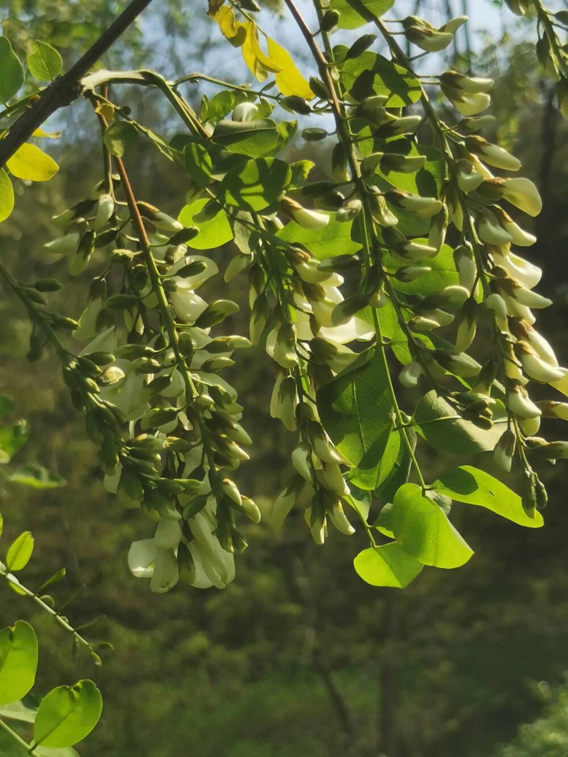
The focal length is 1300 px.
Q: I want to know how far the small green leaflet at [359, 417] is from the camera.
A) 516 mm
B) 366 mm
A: B)
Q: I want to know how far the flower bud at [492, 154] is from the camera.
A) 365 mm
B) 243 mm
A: A)
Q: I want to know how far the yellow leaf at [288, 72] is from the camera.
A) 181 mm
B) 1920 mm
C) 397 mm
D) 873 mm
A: C)
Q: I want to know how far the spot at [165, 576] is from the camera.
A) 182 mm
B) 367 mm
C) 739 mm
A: B)
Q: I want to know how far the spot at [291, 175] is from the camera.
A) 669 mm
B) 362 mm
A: B)
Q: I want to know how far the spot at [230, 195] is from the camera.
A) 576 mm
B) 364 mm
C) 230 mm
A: B)
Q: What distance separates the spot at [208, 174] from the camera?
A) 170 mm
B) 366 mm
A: B)
